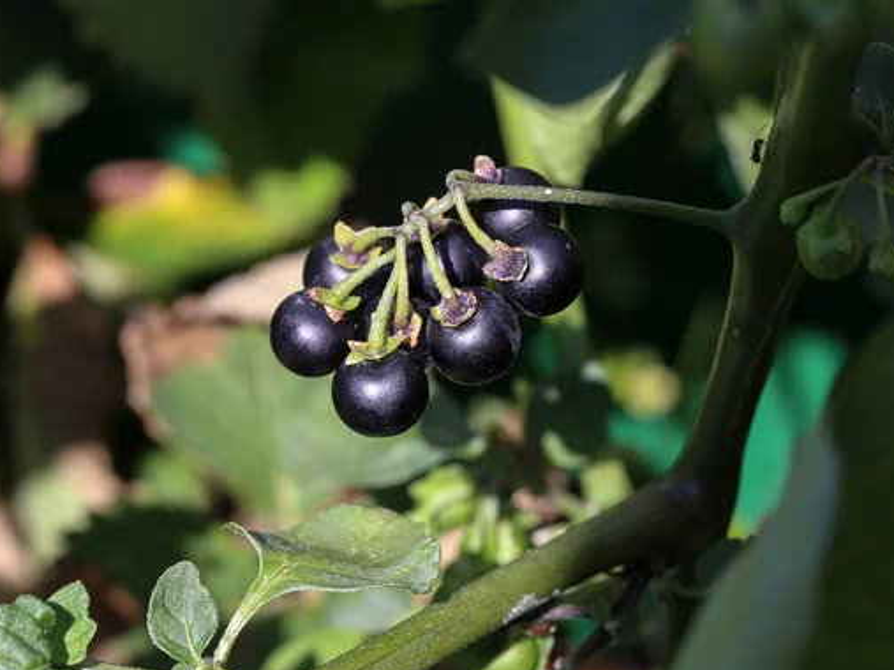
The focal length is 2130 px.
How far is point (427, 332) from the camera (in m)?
0.186
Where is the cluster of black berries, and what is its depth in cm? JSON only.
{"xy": [441, 323], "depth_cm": 18.3}
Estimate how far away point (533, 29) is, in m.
0.153
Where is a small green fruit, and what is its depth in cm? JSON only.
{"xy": [829, 244], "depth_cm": 16.5}
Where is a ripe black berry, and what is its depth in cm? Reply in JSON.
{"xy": [476, 341], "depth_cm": 18.1}
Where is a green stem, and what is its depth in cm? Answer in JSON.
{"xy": [600, 201], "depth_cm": 17.7}
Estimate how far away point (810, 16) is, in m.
0.140
